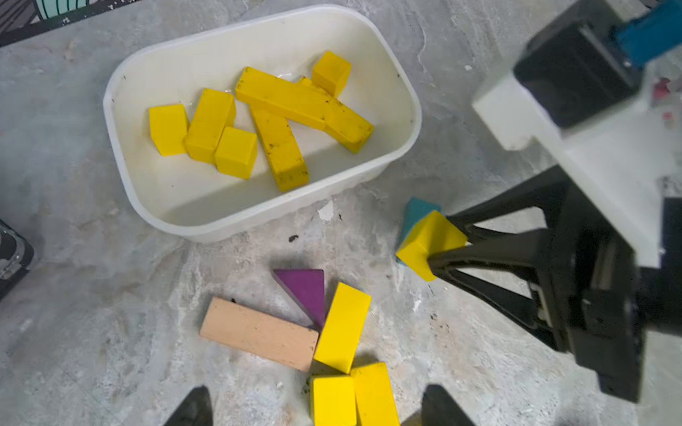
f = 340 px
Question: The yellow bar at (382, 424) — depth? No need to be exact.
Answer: 262 millimetres

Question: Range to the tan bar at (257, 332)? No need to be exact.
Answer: 266 millimetres

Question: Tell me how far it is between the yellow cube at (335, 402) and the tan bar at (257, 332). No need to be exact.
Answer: 74 millimetres

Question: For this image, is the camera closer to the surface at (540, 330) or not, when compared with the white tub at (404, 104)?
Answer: yep

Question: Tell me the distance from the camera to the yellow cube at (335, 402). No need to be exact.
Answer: 248 millimetres

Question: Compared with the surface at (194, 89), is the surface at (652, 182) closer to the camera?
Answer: yep

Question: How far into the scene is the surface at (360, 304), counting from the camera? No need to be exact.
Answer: 288 millimetres

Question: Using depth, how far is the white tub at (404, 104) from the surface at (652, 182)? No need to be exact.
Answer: 196 millimetres

